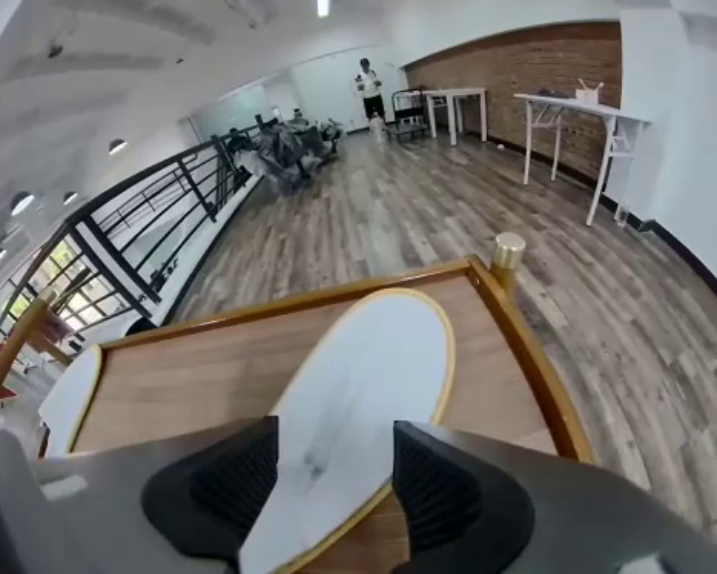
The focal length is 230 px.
Question: What is the depth value of the brass knob at pixel (507, 252)?
Answer: 0.16 m

Question: Would you say point (169, 290) or the table at pixel (519, 336) is farther from the camera?
Answer: Point (169, 290)

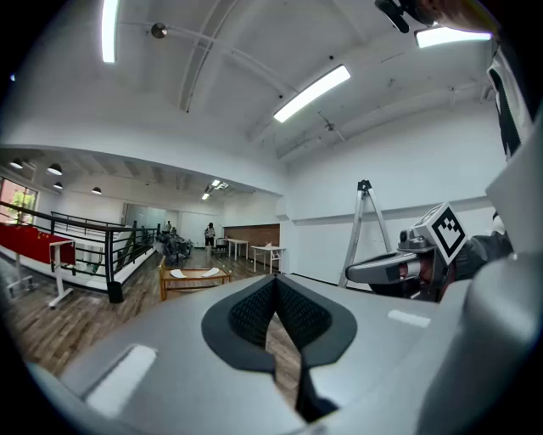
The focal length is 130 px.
Question: What is the depth value of point (318, 227)?
Answer: 2.76 m

Question: Would you say the wooden three-tier shelf at pixel (193, 279) or point (223, 270) is farther from the camera?
Answer: Point (223, 270)

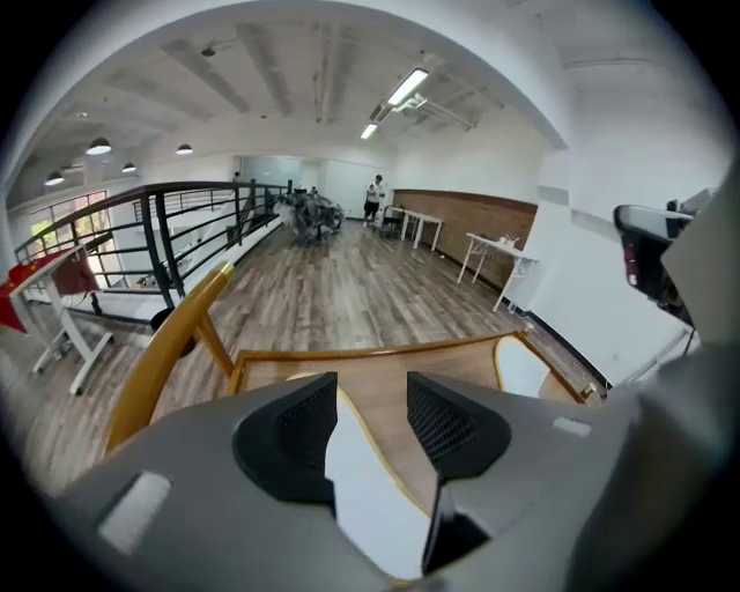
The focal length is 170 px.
Question: What is the depth value of point (456, 179)?
Answer: 2.98 m

Question: Would you say point (515, 345) or point (223, 178) is farther from the camera?
Answer: Point (223, 178)

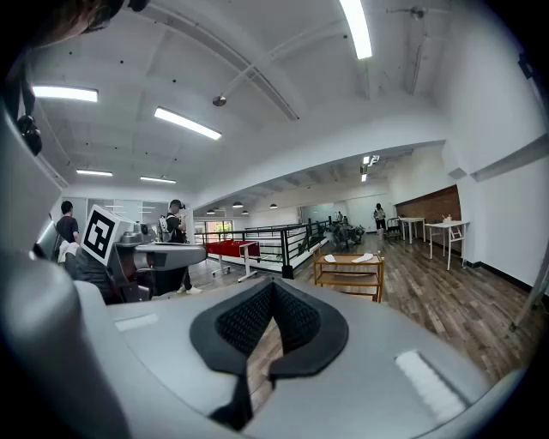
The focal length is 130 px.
Question: What is the depth value of point (164, 164)?
Answer: 3.83 m

Question: Would you say the white slippers at pixel (365, 257) or point (297, 167) is farther from the camera?
Answer: Point (297, 167)

